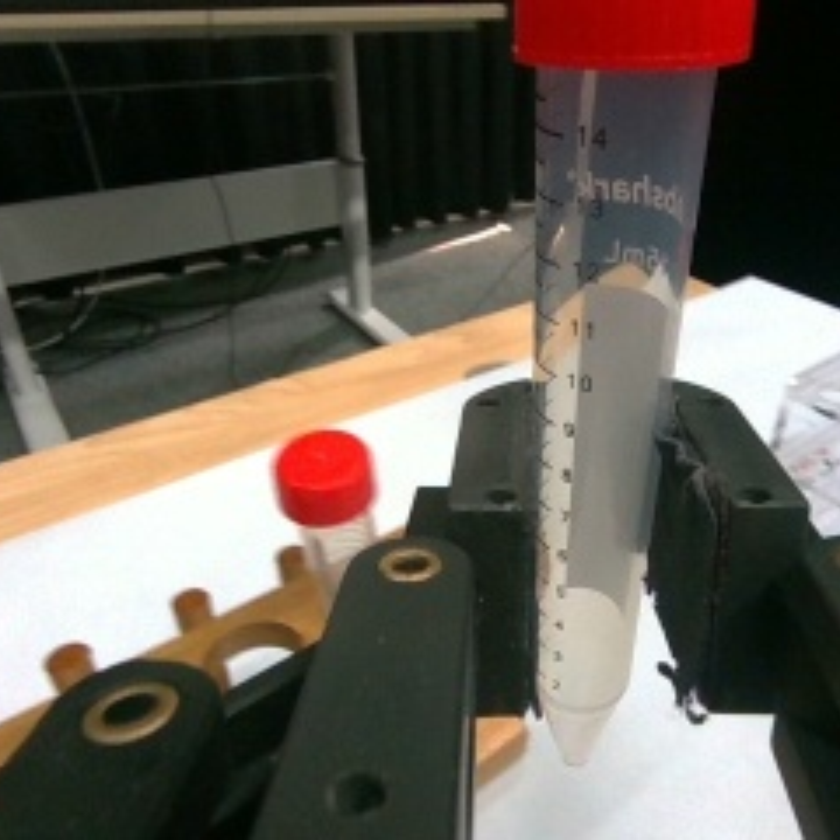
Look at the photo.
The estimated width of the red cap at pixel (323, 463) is 1.8 cm.
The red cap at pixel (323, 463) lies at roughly 16.0 cm from the camera.
